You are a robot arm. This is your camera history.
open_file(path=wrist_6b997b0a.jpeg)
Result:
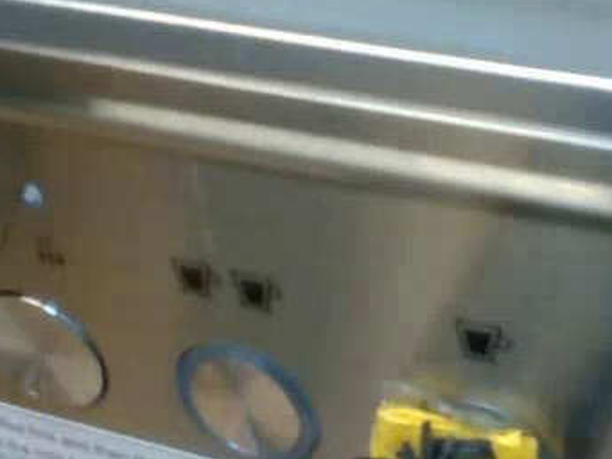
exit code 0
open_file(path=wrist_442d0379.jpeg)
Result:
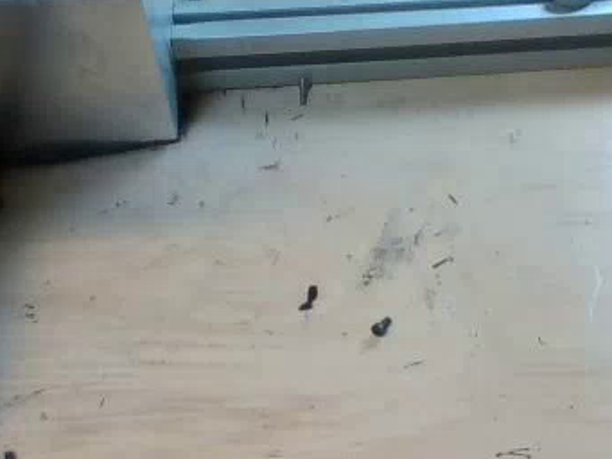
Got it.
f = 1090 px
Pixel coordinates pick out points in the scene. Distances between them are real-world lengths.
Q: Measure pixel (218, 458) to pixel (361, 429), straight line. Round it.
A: 5 cm
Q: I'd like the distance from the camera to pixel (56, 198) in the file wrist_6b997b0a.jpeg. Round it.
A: 12 cm
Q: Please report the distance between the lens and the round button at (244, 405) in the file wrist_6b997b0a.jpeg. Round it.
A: 14 cm
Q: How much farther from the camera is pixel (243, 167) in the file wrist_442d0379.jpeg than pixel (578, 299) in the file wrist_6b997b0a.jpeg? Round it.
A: 39 cm
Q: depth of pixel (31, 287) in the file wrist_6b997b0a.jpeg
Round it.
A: 13 cm
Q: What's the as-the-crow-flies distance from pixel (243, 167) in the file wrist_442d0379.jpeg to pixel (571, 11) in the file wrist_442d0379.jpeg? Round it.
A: 17 cm
